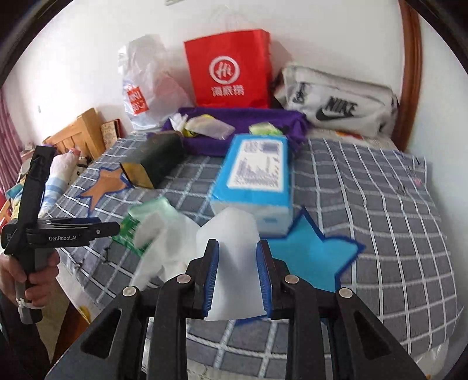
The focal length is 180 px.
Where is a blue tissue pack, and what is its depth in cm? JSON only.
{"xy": [252, 181], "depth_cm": 21.2}
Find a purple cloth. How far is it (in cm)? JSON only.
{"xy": [293, 123], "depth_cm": 40.0}
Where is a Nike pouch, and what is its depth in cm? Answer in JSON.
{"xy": [338, 103], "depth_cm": 36.6}
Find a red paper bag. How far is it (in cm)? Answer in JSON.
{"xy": [230, 65], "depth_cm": 39.4}
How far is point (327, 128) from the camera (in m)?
0.427
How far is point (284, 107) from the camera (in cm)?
47.0
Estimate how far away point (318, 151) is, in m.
0.344
